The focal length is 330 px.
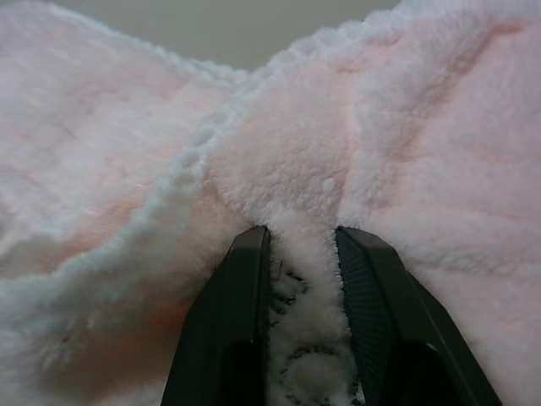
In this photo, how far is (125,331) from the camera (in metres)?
0.07

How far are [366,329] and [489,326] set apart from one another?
0.100 feet

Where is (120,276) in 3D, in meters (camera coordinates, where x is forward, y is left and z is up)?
(0.071, 0.031, -0.016)

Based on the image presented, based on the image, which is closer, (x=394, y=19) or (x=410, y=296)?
(x=410, y=296)

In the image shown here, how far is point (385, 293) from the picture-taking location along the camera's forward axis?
0.07 m

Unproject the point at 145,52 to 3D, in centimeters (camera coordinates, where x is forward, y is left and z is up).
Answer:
(12.2, 4.4, 5.6)

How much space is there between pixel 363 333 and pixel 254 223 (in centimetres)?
3.9

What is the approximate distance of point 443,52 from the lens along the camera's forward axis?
0.09 metres

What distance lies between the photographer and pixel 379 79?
97 millimetres

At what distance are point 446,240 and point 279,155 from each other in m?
0.05

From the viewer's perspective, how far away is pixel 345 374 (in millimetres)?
82

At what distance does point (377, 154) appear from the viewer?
9.5 centimetres

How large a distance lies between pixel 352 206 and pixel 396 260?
0.02m

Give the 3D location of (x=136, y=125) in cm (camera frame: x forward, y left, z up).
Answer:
(10.9, 4.2, 2.5)

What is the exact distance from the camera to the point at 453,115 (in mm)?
95

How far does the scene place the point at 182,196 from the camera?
8.8 cm

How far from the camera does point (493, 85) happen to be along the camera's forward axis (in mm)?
91

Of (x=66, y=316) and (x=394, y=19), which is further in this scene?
(x=394, y=19)

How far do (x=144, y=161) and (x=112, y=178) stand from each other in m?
0.01

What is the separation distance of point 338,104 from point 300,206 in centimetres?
3.3

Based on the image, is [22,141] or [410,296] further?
[22,141]
